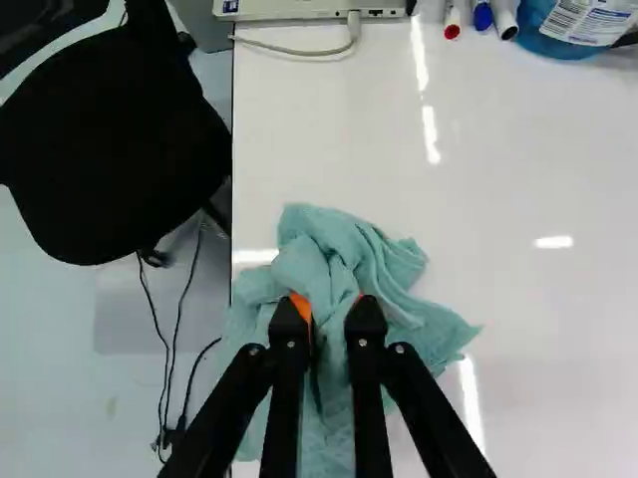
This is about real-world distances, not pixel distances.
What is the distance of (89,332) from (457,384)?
4.420 ft

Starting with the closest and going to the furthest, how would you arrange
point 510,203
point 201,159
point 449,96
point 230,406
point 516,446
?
point 230,406 → point 516,446 → point 510,203 → point 449,96 → point 201,159

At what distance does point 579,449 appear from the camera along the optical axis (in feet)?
0.602

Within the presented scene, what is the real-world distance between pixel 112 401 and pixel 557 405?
134.2 centimetres

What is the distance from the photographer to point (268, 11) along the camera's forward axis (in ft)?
0.847

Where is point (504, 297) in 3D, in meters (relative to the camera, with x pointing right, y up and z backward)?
(0.157, -0.043, -0.209)

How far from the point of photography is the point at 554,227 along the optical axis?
0.221 m

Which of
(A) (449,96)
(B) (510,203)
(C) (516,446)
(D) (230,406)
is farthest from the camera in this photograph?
(A) (449,96)

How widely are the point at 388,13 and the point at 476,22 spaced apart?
10.2cm

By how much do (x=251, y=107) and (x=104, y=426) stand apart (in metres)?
1.319

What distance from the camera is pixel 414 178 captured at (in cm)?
23.1

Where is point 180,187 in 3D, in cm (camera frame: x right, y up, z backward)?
(-30.4, 12.7, -49.6)

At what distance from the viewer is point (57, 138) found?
475mm

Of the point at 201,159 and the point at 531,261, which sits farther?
the point at 201,159

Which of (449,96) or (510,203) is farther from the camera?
(449,96)

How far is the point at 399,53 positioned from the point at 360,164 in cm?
14.4

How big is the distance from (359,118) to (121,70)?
1.966ft

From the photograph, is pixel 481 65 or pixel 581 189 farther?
pixel 481 65

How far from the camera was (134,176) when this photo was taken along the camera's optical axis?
1.550 feet

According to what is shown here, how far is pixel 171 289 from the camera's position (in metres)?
0.985

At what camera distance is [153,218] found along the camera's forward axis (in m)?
0.509

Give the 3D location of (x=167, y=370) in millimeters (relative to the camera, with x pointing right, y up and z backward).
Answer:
(-622, -481, -928)

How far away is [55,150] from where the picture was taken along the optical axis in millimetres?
472
